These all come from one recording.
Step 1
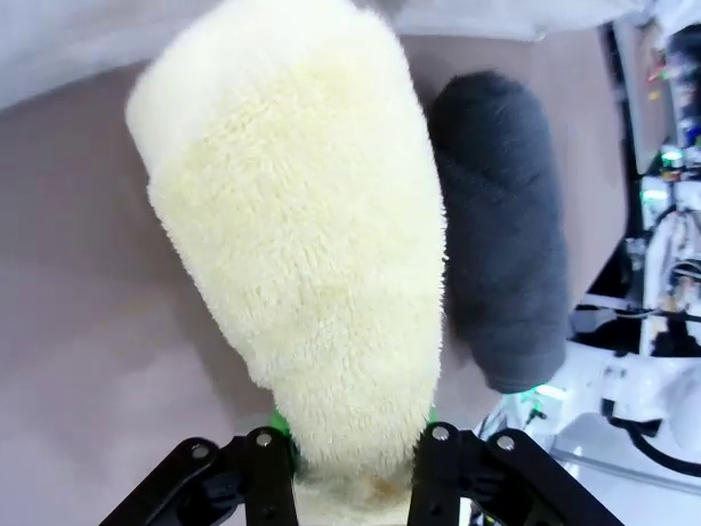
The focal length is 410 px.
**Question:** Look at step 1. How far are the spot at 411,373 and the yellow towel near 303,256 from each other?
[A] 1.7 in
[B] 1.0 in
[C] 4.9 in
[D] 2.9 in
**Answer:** A

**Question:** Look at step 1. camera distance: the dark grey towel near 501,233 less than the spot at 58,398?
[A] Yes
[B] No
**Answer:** B

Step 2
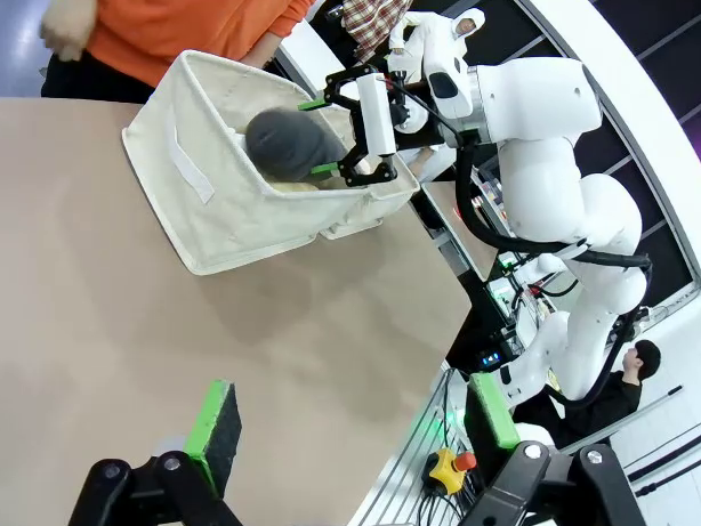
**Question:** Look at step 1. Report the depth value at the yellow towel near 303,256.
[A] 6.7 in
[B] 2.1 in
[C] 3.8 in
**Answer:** C

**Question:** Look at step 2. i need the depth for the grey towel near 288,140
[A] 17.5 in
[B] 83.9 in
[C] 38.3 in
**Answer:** A

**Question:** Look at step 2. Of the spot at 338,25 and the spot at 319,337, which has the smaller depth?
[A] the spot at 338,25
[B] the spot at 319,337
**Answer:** B

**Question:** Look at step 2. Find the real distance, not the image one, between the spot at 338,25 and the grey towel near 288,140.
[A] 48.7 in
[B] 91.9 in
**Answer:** B

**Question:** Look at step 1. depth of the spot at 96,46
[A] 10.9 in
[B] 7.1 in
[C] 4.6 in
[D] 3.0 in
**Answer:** C

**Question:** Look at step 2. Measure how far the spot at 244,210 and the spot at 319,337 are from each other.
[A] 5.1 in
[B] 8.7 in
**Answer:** B

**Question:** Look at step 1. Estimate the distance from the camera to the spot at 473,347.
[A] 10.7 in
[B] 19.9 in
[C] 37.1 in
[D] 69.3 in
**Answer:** A

